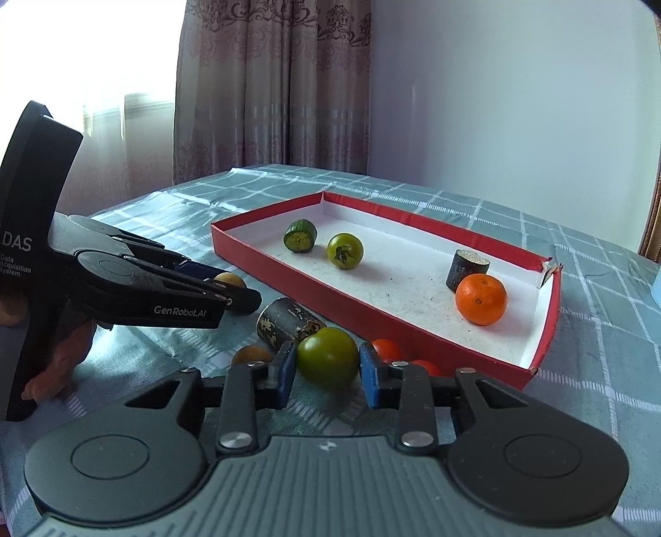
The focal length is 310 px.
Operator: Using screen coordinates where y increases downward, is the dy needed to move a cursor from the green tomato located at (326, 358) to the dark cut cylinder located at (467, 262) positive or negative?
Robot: negative
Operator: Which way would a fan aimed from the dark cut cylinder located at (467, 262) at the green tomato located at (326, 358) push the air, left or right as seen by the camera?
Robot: left
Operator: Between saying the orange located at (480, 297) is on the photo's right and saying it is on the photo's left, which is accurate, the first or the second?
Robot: the first
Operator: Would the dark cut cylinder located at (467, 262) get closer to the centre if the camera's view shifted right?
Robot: yes
